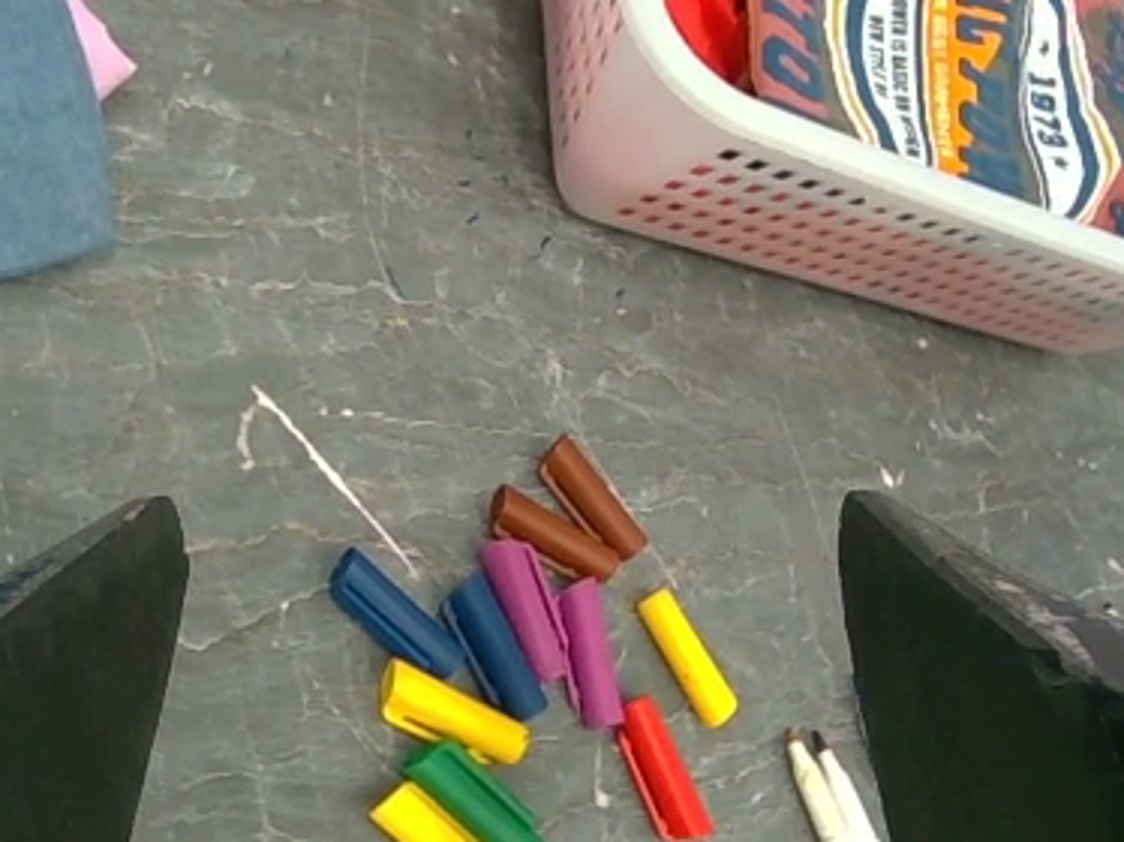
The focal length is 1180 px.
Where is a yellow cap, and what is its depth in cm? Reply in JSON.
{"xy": [710, 702], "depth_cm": 33.9}
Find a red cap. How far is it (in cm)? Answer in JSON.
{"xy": [671, 795], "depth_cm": 32.0}
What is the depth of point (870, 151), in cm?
33.3
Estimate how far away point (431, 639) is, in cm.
30.5
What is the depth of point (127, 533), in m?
0.13
